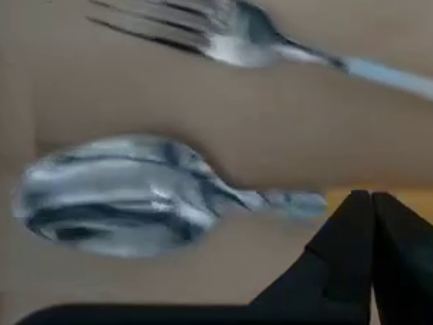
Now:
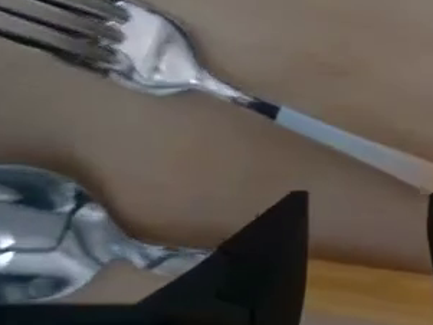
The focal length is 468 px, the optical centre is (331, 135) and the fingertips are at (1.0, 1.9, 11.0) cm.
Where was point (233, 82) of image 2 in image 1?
[313, 48]
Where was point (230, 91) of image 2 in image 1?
[312, 56]
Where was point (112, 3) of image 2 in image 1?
[212, 0]
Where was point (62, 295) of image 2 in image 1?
[191, 244]
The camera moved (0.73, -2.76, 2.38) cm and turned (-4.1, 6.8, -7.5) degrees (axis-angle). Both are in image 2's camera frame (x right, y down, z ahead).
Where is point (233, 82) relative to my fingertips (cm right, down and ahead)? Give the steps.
Same point in image 1: (313, 48)
Lens distortion: small
Without the rotation = (313, 48) rotated by (4.1, -6.8, 7.5) degrees = (270, 6)
Parallax in y = 6 - 82 = -76 px
Pixels from centre = 6 - 135 = -129 px
Depth = (focal length * move down - pixels from centre * move ahead) / parallax = (468 * (-2.76) - (-129) * 2.38) / (-76) = (-1291.68 - (-307.02)) / (-76) = -984.66 / (-76) = 13.0 cm
Right of the camera = (x - centre x) * depth / focal length = (233 - 331) * 13.0 / 468 = -2.7 cm
Down from the camera = (y - centre y) * depth / focal length = (82 - 135) * 13.0 / 468 = -1.5 cm
Offset = (right, down, depth) - fingertips = (-2.7, -1.5, 13.0) - (1.0, 1.9, 11.0) = (-3.7, -3.4, 2.0) cm
Would the fingertips close on that exact spot? no
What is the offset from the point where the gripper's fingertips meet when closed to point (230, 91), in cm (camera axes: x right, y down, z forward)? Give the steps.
Same point in image 1: (312, 56)
Lens distortion: small
Without the rotation = (312, 56) rotated by (4.1, -6.8, 7.5) degrees = (268, 15)
Parallax in y = 15 - 91 = -76 px
Pixels from centre = 15 - 135 = -120 px
Depth = (focal length * move down - pixels from centre * move ahead) / parallax = (468 * (-2.76) - (-120) * 2.38) / (-76) = (-1291.68 - (-285.6)) / (-76) = -1006.08 / (-76) = 13.2 cm
Right of the camera = (x - centre x) * depth / focal length = (230 - 331) * 13.2 / 468 = -2.8 cm
Down from the camera = (y - centre y) * depth / focal length = (91 - 135) * 13.2 / 468 = -1.2 cm
Offset = (right, down, depth) - fingertips = (-2.8, -1.2, 13.2) - (1.0, 1.9, 11.0) = (-3.8, -3.1, 2.2) cm
Would the fingertips close on that exact spot? no
